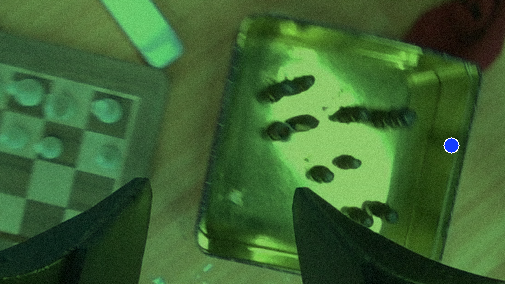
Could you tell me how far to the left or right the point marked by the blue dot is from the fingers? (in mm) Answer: right: 166
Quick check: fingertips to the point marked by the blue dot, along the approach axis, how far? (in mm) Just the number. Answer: 102
